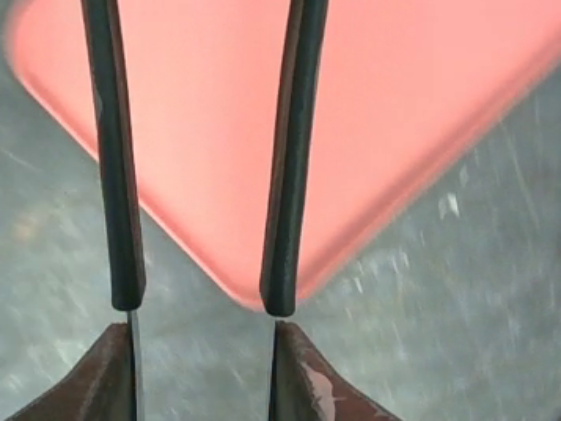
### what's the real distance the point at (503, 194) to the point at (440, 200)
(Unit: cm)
3.8 centimetres

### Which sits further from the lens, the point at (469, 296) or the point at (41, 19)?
the point at (469, 296)

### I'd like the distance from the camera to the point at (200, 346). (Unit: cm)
39.5 centimetres

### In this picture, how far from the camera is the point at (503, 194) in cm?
41.4 centimetres

